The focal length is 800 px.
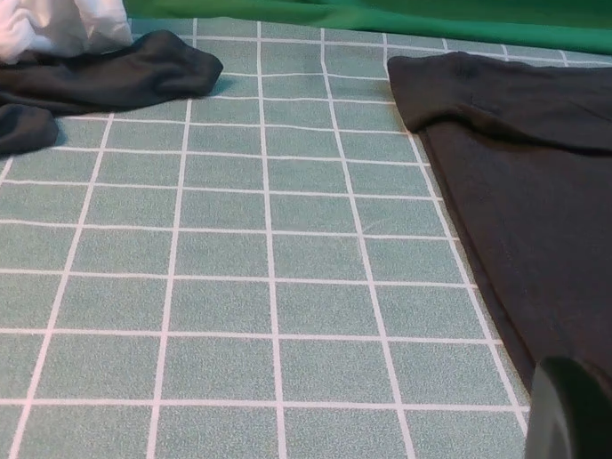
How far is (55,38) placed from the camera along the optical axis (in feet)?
1.653

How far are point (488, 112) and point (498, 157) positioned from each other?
5.0 centimetres

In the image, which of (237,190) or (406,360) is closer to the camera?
(406,360)

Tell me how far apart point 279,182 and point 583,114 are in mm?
239

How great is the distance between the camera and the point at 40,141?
459mm

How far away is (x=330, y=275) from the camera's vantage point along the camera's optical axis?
0.390m

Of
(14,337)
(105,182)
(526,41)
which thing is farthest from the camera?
(526,41)

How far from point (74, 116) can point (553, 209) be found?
0.960 ft

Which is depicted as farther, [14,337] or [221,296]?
[221,296]

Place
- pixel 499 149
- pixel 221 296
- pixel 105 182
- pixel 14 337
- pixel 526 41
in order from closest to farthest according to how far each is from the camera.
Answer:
pixel 14 337, pixel 221 296, pixel 105 182, pixel 499 149, pixel 526 41

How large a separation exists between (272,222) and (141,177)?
0.082m

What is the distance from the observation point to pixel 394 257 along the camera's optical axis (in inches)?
16.03

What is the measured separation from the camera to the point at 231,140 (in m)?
0.490

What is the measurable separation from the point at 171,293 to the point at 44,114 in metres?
0.165

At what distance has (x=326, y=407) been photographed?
1.046 ft

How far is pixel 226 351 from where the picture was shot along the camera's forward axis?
339 millimetres

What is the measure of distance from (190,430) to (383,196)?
19.9 cm

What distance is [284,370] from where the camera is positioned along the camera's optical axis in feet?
1.093

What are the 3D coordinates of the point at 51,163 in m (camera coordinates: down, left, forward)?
(-0.037, 0.143, 0.448)

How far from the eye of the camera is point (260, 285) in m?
0.378

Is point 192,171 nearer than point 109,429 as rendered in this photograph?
No

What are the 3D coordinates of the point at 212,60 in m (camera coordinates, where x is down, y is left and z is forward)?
(-0.114, 0.063, 0.538)

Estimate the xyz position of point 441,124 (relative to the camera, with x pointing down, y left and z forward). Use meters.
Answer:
(-0.069, -0.089, 0.527)
